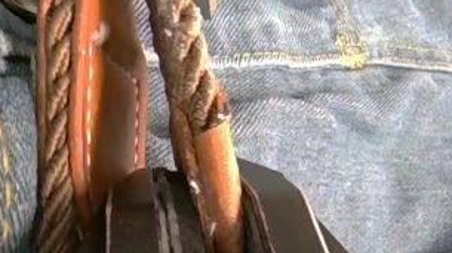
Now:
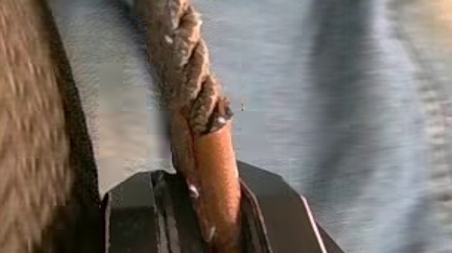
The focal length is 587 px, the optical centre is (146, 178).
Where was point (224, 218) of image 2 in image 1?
moved
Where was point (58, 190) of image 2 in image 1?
moved
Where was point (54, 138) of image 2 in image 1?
moved
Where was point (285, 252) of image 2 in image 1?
on the gripper
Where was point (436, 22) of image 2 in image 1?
out of view
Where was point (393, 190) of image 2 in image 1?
out of view
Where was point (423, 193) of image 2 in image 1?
out of view
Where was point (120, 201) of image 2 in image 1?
on the gripper
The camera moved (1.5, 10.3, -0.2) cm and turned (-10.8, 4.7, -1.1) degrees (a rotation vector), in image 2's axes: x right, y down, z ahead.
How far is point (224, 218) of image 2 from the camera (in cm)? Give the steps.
In image 1: it moved, so can't triangulate
Depth by eye ≈ 7.2 cm
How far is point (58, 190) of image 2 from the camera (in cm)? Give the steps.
In image 1: it moved, so can't triangulate
Depth by eye ≈ 7.9 cm
